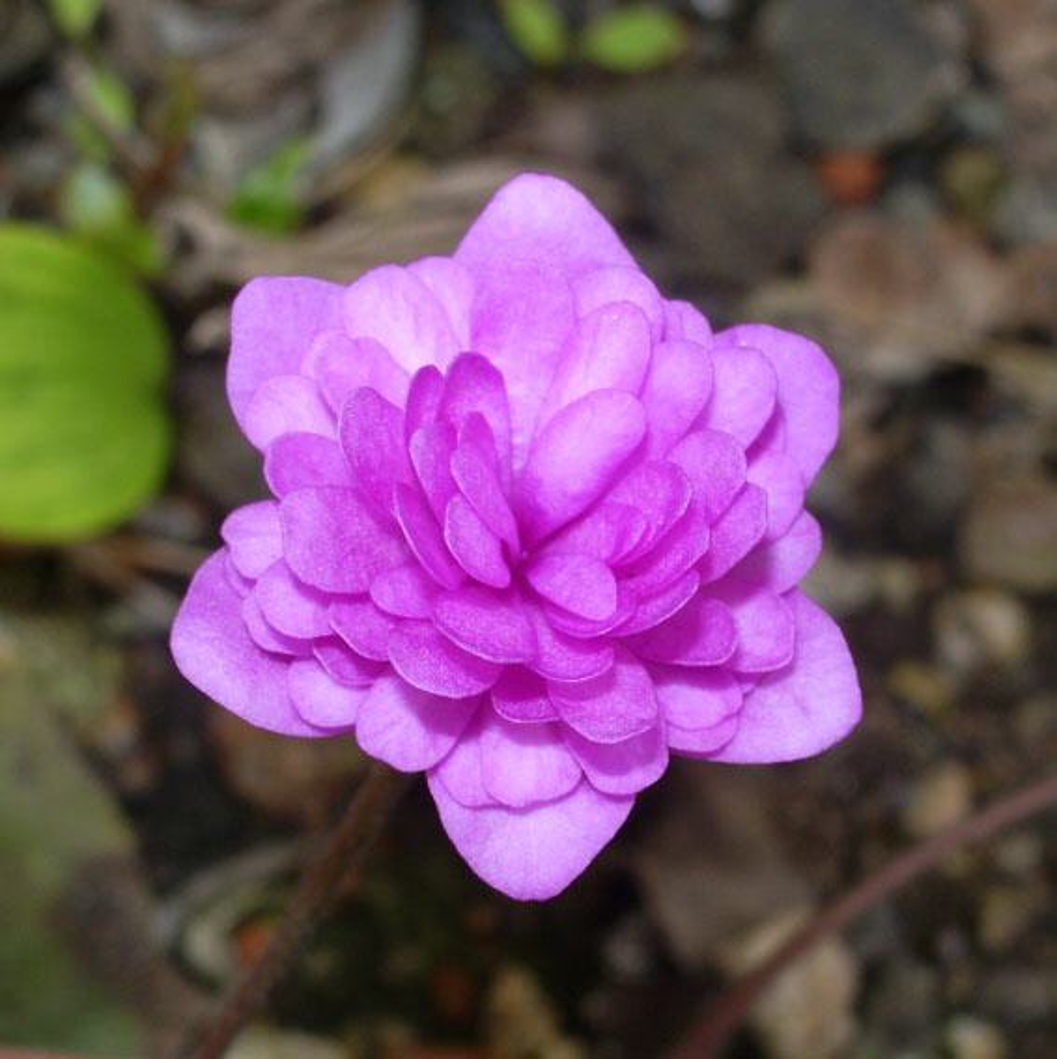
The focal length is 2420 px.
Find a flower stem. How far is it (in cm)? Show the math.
Position in the image: (305, 910)
Opposite edges: (204, 1056), (394, 772)
Size in pixels = sqrt((394 - 204)^2 + (1056 - 772)^2) = 342 px
Physical size ≈ 1.5 cm
Distance from the camera = focal length * physical size / size in pixels = 2420 * 1.5 / 342 = 10.6 cm
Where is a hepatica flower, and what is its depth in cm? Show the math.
Position in the image: (525, 535)
Opposite edges: (234, 344), (839, 736)
Size in pixels = sqrt((839 - 234)^2 + (736 - 344)^2) = 721 px
Physical size ≈ 2.8 cm
Distance from the camera = focal length * physical size / size in pixels = 2420 * 2.8 / 721 = 9.4 cm
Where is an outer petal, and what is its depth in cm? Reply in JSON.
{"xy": [533, 839], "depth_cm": 9.3}
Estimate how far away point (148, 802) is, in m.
0.140
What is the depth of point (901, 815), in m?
0.148
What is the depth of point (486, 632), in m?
0.089
